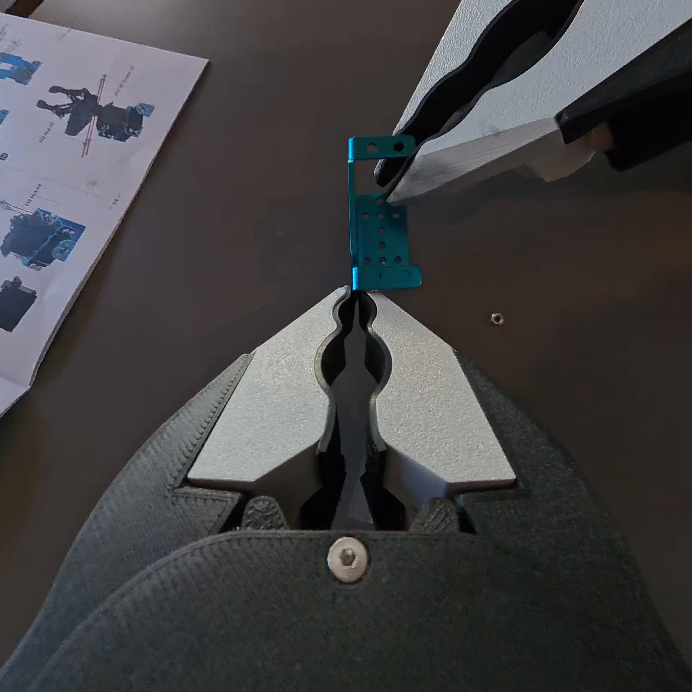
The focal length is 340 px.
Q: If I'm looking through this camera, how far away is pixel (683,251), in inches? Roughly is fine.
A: Roughly 6in.
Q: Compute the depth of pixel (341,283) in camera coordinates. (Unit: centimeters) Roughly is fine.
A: Roughly 17cm.
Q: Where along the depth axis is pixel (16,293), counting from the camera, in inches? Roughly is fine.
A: Roughly 7in.
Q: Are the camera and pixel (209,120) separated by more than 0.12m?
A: Yes.
